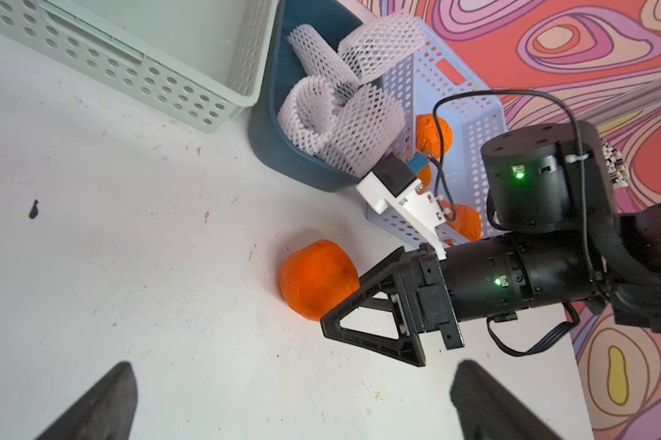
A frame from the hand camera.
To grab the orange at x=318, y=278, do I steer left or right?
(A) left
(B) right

B

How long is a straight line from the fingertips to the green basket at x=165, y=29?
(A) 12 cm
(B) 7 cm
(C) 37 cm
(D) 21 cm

C

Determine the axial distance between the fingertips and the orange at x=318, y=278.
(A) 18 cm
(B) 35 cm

A

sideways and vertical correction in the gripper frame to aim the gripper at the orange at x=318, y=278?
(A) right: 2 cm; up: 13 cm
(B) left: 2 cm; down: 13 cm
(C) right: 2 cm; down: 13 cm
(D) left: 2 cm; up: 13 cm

C

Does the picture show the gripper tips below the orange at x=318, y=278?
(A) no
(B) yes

B

